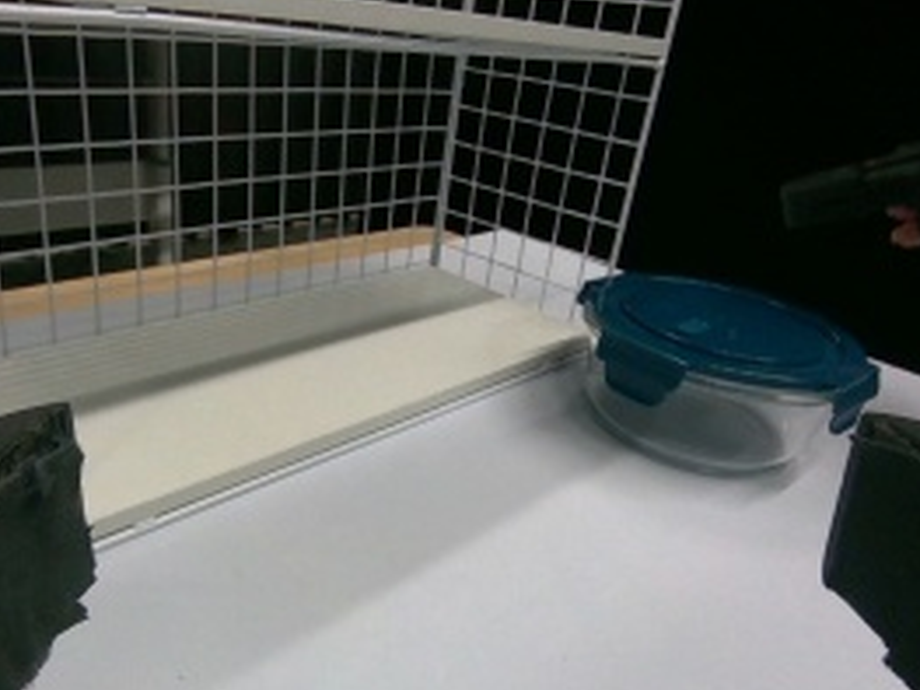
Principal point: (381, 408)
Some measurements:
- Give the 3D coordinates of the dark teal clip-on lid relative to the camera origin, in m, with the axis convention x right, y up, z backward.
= (0.160, 0.042, -0.395)
